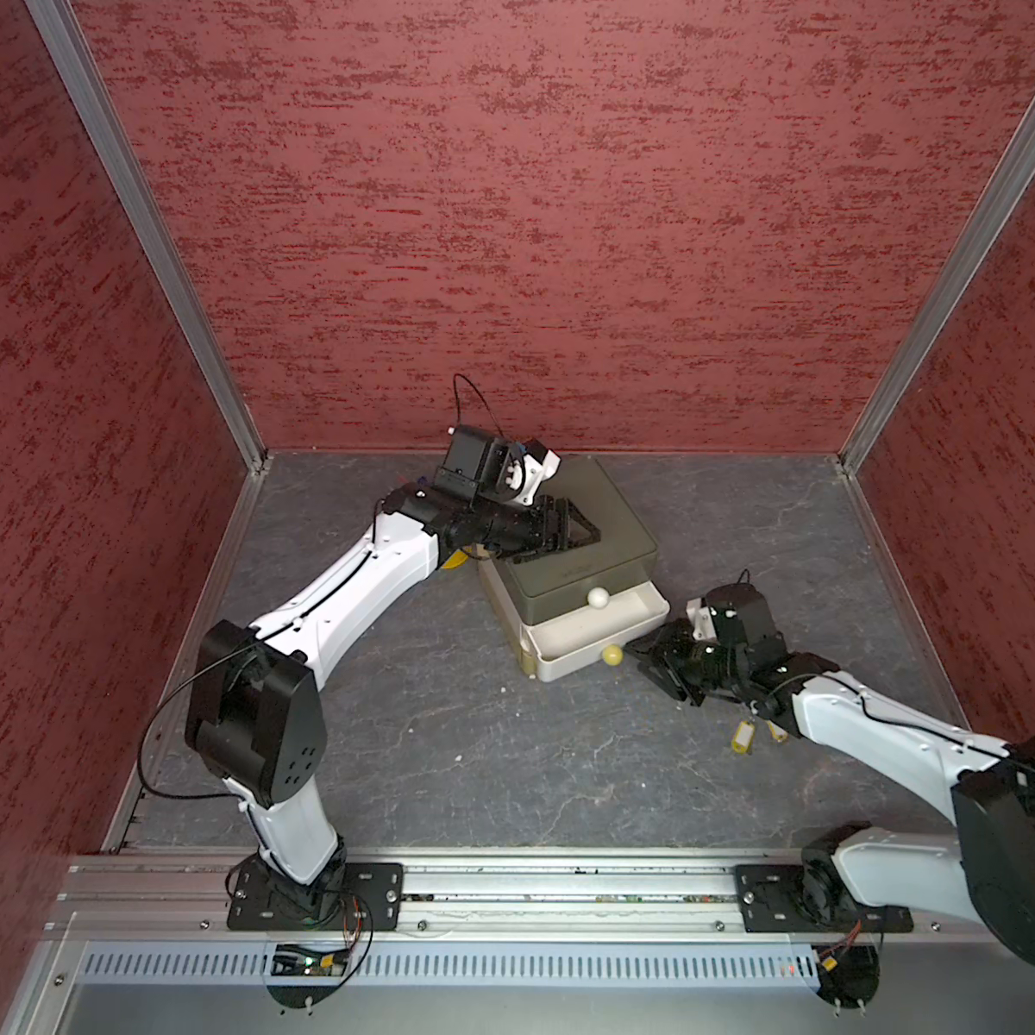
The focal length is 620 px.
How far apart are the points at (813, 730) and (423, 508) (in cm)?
43.9
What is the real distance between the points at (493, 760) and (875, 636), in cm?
63.1
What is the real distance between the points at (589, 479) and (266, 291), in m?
0.597
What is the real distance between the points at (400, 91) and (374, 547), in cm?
59.4
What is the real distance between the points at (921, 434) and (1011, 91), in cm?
49.1
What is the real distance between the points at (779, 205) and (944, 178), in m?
0.222
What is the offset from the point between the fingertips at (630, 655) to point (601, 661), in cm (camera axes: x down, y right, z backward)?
0.2, -4.4, 2.5
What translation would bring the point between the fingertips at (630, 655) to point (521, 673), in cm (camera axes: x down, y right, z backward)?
4.0, -15.4, -6.3
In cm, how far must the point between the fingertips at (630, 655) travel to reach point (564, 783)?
19.3
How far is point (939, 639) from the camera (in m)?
1.022
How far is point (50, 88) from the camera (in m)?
0.738
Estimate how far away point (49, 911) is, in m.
0.741
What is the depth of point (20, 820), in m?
0.695
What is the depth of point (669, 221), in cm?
90.6
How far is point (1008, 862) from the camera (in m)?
0.422
